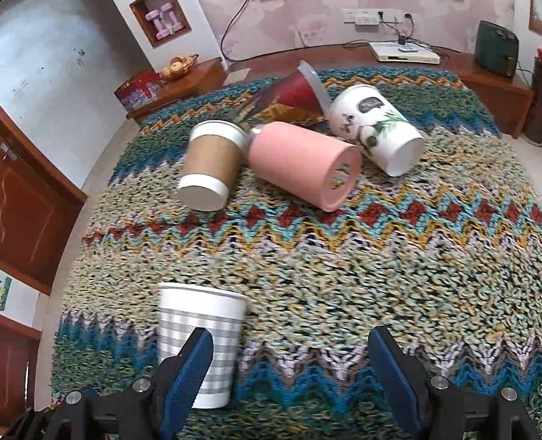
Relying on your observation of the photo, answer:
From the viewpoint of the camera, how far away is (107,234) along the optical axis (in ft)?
1.110

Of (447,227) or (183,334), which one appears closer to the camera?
(183,334)

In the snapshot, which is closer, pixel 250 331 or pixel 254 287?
pixel 250 331

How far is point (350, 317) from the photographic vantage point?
0.601 ft

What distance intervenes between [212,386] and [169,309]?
0.061 m

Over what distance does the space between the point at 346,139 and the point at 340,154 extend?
0.224 feet

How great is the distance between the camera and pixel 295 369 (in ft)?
0.571

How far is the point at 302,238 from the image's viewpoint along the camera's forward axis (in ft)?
0.773

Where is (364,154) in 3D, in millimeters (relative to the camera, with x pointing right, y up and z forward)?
(91, 68, 243)

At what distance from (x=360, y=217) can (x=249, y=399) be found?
0.184 meters

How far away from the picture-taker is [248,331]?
0.201 m

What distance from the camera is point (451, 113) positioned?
11.06 inches

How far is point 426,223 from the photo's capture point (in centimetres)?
20.7

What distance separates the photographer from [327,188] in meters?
0.212

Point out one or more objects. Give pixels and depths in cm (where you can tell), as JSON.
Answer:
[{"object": "wooden cabinet", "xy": [414, 65]}, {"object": "white lid", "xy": [220, 129], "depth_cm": 26.6}]

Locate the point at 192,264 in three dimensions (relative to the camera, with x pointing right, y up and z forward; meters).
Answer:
(-0.081, -0.044, 0.258)

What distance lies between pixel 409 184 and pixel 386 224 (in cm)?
5.6

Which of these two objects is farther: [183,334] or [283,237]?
[283,237]
